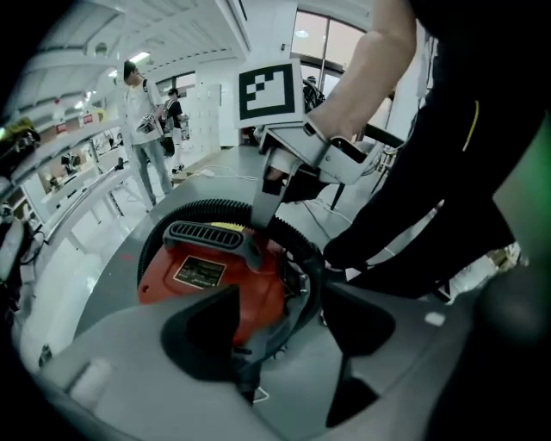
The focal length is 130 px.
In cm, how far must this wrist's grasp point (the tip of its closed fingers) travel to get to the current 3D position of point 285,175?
10.3

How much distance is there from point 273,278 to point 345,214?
107.3 cm

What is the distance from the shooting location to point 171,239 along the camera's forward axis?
5.26 inches

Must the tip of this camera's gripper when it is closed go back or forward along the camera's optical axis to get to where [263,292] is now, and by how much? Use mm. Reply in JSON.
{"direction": "forward", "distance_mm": 32}

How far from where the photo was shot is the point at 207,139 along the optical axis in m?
2.735

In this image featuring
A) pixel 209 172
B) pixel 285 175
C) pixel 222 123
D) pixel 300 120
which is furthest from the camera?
pixel 222 123

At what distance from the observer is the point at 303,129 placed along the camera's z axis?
3.81 inches

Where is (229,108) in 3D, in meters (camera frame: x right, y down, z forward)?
(-1.175, -2.593, 2.366)

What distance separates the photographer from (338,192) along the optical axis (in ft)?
3.232

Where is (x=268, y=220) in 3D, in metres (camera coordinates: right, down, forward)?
(-0.014, 0.001, 0.156)

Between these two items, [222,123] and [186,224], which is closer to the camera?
[186,224]

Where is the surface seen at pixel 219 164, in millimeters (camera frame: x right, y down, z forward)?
(-878, -811, 1693)

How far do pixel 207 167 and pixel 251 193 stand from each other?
952mm

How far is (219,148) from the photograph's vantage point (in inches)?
114.60

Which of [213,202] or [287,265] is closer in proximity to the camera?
[213,202]

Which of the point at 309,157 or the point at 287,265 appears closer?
the point at 309,157

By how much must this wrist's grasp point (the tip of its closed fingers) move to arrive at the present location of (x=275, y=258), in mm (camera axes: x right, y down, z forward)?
(-15, 3, 74)

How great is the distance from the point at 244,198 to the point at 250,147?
231.2 centimetres

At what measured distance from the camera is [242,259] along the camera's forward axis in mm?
164

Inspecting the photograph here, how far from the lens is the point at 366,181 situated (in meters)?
1.953

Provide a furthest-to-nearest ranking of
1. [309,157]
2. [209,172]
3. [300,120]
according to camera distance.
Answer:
1. [209,172]
2. [309,157]
3. [300,120]

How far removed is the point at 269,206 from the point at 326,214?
97.0 cm

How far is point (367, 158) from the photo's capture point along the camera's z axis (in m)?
0.114

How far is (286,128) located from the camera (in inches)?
3.83

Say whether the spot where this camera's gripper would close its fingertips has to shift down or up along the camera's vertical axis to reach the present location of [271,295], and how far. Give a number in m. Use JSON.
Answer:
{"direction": "down", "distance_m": 0.039}

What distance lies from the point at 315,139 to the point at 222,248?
5.62 inches

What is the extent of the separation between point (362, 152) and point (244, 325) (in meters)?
0.228
